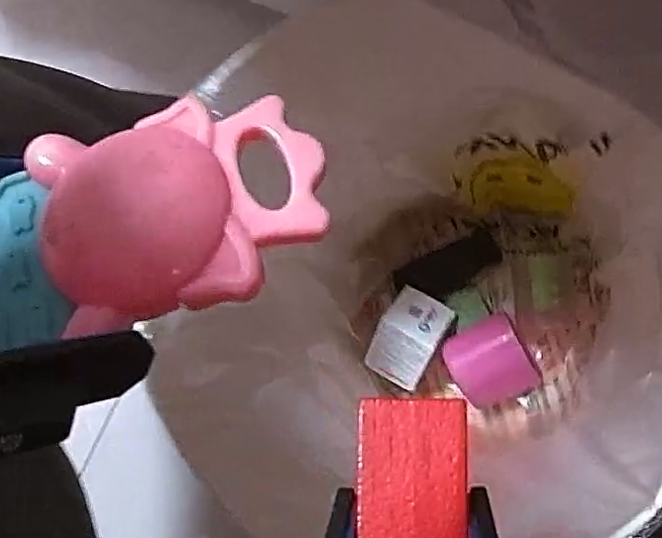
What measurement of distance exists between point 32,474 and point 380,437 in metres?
0.21

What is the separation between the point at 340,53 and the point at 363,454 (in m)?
0.19

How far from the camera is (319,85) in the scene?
0.884 ft

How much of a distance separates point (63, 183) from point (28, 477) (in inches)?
6.59

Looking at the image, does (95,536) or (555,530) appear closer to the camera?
(555,530)

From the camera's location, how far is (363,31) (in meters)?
0.24

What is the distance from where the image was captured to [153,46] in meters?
0.66

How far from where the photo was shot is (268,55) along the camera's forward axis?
0.820ft

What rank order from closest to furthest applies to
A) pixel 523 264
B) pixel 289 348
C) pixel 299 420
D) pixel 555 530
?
pixel 555 530 < pixel 299 420 < pixel 289 348 < pixel 523 264

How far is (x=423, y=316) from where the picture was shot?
0.45m

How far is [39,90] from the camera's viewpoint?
11.64 inches

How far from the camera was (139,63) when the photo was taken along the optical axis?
0.66 m

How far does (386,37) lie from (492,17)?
119 mm

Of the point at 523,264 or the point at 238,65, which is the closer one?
the point at 238,65

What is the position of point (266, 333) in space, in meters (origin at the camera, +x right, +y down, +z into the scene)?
(-0.039, 0.037, 0.356)

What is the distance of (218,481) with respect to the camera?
235mm

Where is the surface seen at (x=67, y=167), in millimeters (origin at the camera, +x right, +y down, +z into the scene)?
(-63, -25, 134)

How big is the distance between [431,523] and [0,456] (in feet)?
0.26

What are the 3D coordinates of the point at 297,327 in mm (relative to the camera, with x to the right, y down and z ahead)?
(-22, 38, 396)

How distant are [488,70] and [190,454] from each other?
20.1 cm

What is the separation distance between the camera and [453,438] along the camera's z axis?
10.1 centimetres

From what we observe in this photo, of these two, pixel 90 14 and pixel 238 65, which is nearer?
pixel 238 65

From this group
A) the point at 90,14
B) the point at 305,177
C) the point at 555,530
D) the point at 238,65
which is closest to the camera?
the point at 305,177
